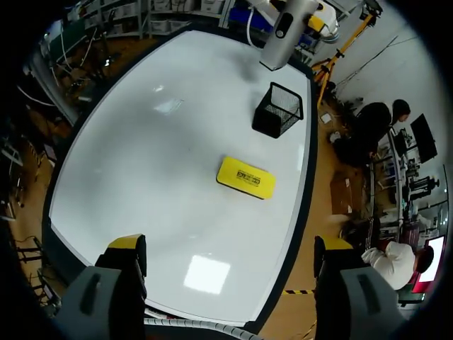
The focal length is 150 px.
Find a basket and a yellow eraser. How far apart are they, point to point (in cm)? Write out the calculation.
Basket: pixel (279, 111), depth: about 26.1 cm
Yellow eraser: pixel (236, 175), depth: about 26.9 cm
Offset in the image plane: about 14.8 cm
Depth offset = 26.9 - 26.1 = 0.8 cm
Straight-line distance = sqrt(offset in the image plane^2 + depth offset^2) = sqrt(14.8^2 + 0.8^2) = 14.8 cm
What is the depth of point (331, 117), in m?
1.70
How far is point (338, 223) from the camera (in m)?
1.28
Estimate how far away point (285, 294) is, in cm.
95.2
